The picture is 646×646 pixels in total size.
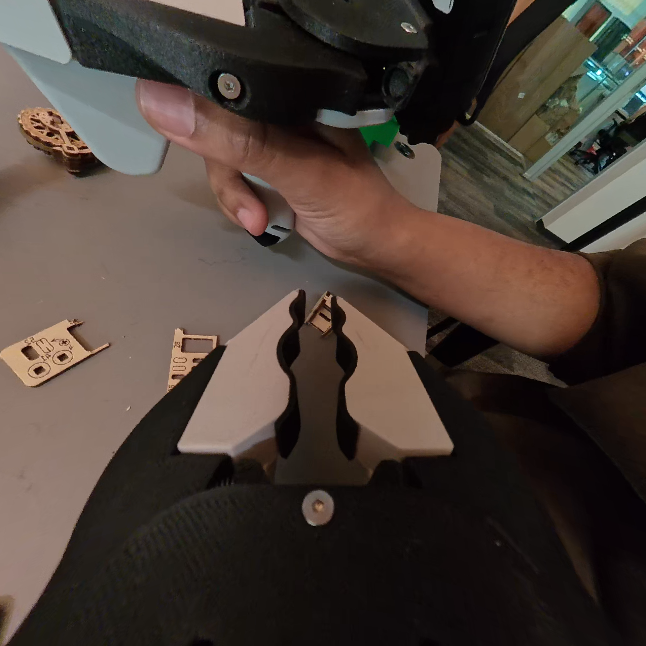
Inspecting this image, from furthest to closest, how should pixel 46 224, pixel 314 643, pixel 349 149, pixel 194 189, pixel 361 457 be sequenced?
pixel 194 189 → pixel 46 224 → pixel 349 149 → pixel 361 457 → pixel 314 643

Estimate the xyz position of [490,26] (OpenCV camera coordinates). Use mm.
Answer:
(55, -97, 89)

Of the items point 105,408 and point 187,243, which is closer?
point 105,408

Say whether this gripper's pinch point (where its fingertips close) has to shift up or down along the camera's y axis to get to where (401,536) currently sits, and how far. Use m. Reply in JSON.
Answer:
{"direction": "down", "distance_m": 0.051}

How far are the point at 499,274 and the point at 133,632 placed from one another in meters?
0.236

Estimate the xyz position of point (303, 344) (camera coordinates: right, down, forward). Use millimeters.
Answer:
(-13, 14, 183)

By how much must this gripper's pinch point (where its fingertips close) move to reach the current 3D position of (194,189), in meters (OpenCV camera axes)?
(-0.097, -0.086, 0.051)

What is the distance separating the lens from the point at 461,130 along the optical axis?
3.094 m

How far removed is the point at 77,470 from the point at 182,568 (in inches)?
4.27

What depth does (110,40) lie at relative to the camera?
0.208 feet

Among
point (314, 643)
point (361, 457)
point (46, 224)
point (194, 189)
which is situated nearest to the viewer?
point (314, 643)

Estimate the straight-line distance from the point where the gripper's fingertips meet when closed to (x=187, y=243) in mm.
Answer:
103

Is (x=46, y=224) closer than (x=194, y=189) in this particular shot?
Yes

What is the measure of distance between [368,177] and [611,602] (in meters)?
0.223

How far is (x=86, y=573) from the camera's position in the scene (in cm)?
4.5

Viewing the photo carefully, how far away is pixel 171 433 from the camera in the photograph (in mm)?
67

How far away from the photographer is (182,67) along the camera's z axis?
64 mm

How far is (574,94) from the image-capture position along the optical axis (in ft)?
9.888

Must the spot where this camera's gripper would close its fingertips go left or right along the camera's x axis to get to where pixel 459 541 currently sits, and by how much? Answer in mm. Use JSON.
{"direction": "right", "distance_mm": 23}

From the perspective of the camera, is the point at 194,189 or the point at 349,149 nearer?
the point at 349,149

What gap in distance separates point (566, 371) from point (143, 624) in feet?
0.994

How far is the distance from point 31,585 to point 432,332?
0.816 metres

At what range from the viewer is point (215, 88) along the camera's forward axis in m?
0.069

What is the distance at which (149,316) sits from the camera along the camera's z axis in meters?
0.151

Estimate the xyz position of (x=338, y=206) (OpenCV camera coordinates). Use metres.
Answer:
(0.008, -0.056, 0.129)

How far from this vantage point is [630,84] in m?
2.410

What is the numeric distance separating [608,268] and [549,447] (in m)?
0.145
